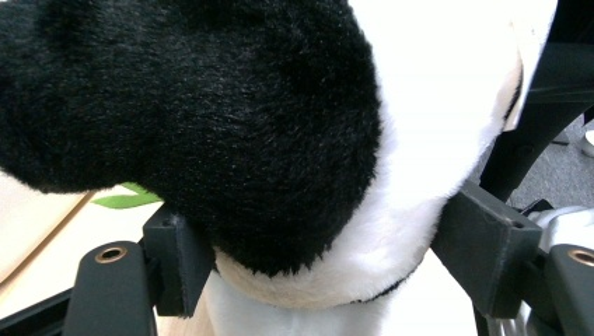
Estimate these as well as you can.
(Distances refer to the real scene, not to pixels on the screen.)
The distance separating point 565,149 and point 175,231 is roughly 157.2 cm.
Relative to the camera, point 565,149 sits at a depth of 119.7 cm.
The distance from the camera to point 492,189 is 52.3 cm.
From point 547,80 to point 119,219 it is 46.7 cm.
